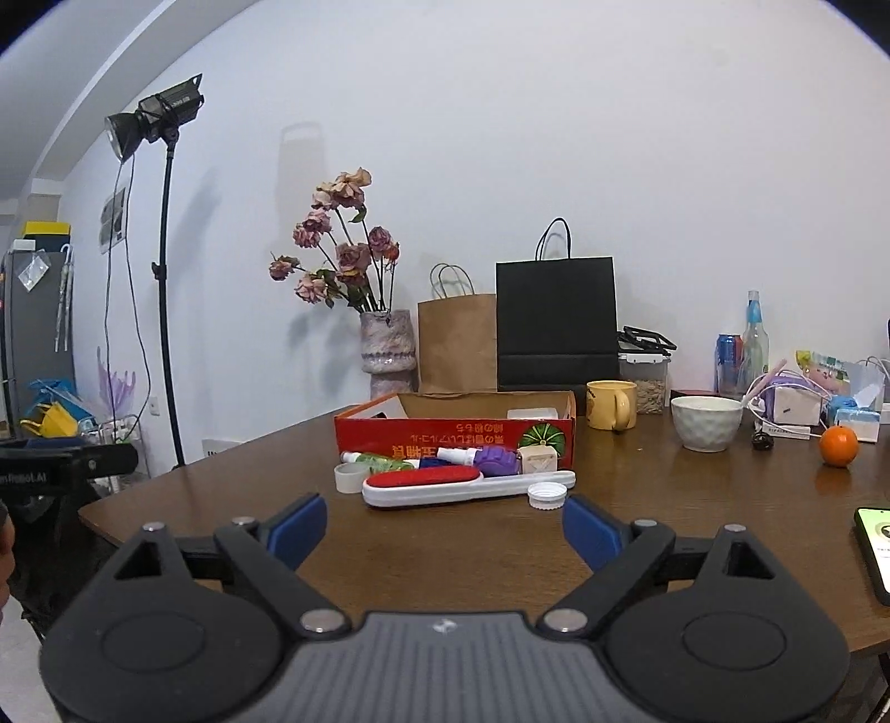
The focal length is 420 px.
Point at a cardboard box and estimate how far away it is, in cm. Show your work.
Position in the image: (396, 425)
Endpoints: (335, 429), (574, 429)
Apparent size = 574 - 335 = 239 px
Real size ≈ 32.8 cm
Depth = focal length · real size / apparent size = 420 · 32.8 / 239 = 57.6 cm
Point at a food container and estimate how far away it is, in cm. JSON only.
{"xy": [641, 367], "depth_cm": 78.1}
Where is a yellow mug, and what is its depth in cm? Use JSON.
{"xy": [610, 402], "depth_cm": 68.1}
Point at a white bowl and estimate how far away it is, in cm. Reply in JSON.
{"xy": [706, 422], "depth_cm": 50.2}
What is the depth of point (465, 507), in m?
0.424
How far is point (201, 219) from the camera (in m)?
1.273
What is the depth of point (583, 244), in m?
0.871
